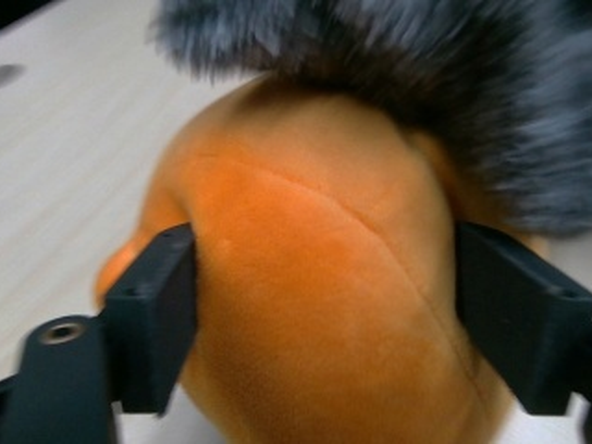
At what distance from the camera does the spot at pixel (x=422, y=171) appear (centimeters)? Digits only. 8.3
How far off is the spot at pixel (x=280, y=391) from the spot at pixel (x=441, y=182) (centimeters)? Digits only. 5.5
What's the camera's distance to the spot at pixel (x=441, y=182) (centimeters)? Digits only. 8.6
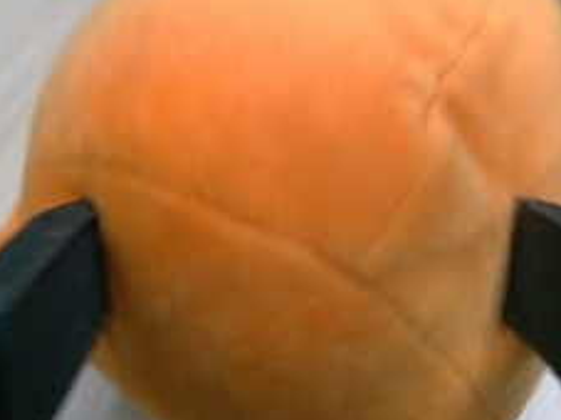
At what distance from the camera does the spot at pixel (x=300, y=147) appear (centimeters)? Digits only. 7.9
How far off is the spot at pixel (x=344, y=287) from the spot at pixel (x=171, y=21) (centimeters)? Digits only. 4.8
What's the camera's distance to the spot at pixel (x=171, y=21) (centimeters)? Digits only. 8.1
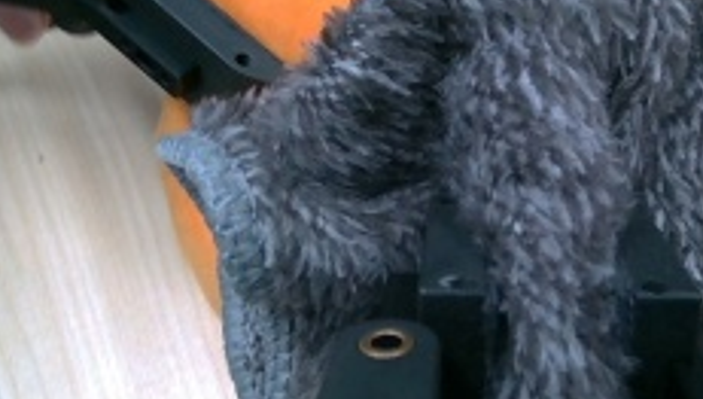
At what distance from the camera does the spot at pixel (x=50, y=263) appear (centimeters)? Digits only. 23.7
How far off is the spot at pixel (x=594, y=287) from the spot at pixel (x=488, y=156) (centimeters)? Digits only. 2.1
What's the camera's distance to the spot at pixel (x=108, y=266) (centimeters)? Digits only. 23.3
